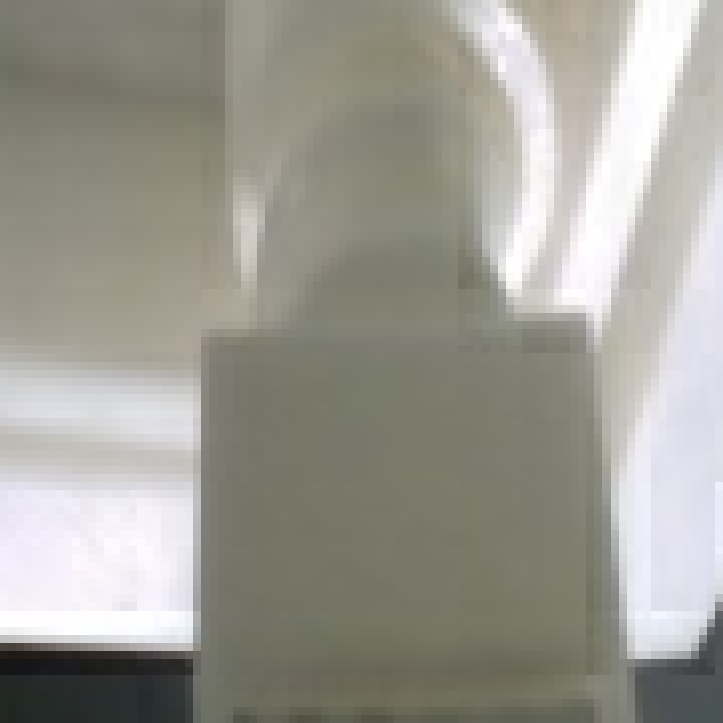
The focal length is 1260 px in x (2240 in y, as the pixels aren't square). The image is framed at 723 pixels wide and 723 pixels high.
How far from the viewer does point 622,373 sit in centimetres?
14.4

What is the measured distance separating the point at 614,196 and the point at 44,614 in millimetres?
73

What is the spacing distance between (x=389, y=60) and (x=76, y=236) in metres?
0.059

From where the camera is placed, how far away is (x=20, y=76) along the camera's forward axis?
0.494 feet

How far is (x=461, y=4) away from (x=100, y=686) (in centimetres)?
13.4

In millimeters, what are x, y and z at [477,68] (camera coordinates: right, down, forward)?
(9, -13, 98)

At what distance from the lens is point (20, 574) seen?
0.150m

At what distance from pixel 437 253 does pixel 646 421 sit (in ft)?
0.204

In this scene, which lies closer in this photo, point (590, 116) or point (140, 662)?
point (590, 116)

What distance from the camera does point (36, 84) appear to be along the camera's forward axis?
15.1 cm

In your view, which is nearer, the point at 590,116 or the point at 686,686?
the point at 590,116

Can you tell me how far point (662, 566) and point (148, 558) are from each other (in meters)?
0.064

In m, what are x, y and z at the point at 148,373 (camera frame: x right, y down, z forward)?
(-0.023, 0.001, 0.139)

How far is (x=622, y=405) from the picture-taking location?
14.6 centimetres

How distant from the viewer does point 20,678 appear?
0.682ft

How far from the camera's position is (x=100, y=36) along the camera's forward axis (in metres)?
0.149

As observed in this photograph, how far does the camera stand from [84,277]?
142mm

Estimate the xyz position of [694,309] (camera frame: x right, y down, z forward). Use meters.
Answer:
(0.036, -0.003, 0.138)

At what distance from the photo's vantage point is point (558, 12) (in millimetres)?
138
